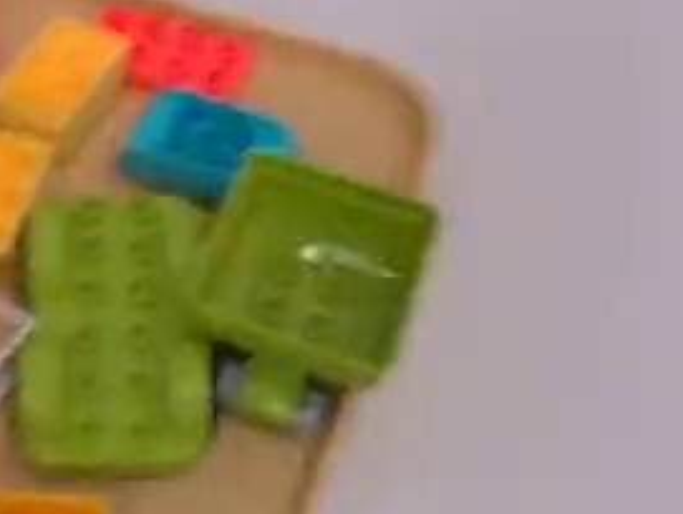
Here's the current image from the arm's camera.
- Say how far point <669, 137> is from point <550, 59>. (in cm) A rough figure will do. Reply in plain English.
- ~6cm
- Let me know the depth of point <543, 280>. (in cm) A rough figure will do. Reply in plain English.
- About 36cm from the camera.
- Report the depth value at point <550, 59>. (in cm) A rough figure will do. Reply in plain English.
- Maybe 42cm.
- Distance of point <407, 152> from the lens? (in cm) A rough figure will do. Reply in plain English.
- Point <407, 152> sits about 38cm away.
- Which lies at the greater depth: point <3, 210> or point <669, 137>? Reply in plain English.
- That's point <669, 137>.
